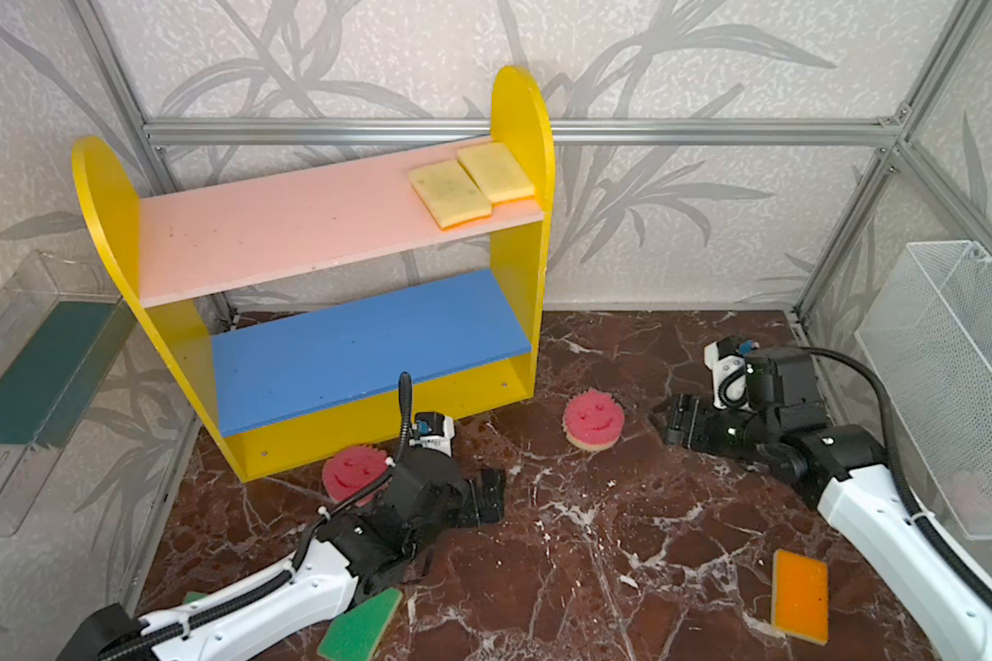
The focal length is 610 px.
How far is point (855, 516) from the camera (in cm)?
52.4
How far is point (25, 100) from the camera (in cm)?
74.9
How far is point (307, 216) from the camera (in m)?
0.780
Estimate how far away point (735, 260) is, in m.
1.203
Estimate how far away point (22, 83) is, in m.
0.746
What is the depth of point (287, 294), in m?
1.259
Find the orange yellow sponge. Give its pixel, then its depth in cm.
(800, 591), 86.5 cm
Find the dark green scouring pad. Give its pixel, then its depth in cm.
(49, 385), 64.6 cm
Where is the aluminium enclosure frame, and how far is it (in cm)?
(248, 132), 95.4 cm
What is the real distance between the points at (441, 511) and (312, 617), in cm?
16.3
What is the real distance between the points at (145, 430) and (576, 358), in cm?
76.4
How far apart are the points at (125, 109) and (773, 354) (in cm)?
95.7
